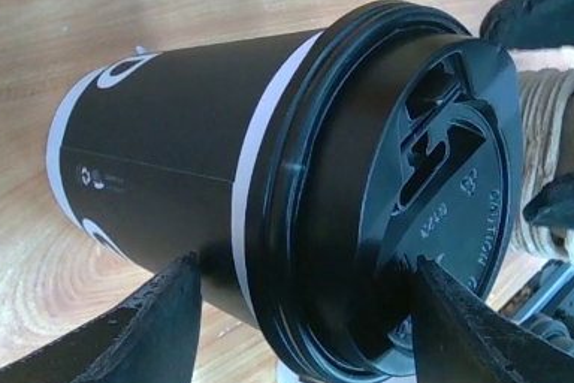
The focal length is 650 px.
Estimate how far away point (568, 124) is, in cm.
33.2
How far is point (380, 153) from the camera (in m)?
0.12
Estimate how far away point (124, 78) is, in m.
0.18
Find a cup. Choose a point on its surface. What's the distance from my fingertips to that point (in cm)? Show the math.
Where the fingertips would meet: pixel (304, 272), depth ≈ 14.9 cm
Cup: pixel (305, 153), depth ≈ 12.0 cm
Forward = object depth - fingertip depth = 12.0 - 14.9 = -2.9 cm
Right of the fingertips ≈ 0.0 cm
Down from the fingertips ≈ -2.5 cm
Straight-line distance = √(forward² + right² + down²) = √((-2.9)² + 0.0² + (-2.5)²) = 3.8 cm
